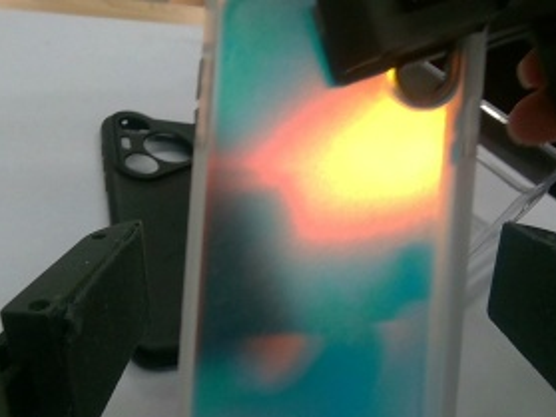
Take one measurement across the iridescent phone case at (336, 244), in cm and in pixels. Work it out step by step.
Physical size: about 7.2 cm
Opposite edges: (190, 233), (464, 255)
Size in the image = sqrt((464 - 190)^2 + (255 - 233)^2) = 275 px
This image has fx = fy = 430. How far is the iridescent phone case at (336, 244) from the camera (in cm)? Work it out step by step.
Distance = focal length * physical size / size in the image = 430 * 7.2 / 275 = 11.3 cm
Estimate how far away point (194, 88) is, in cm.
33.7
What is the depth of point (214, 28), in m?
0.108
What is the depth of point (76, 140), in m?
0.248
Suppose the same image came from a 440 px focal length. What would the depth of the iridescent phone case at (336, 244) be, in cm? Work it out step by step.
Distance = focal length * physical size / size in the image = 440 * 7.2 / 275 = 11.5 cm
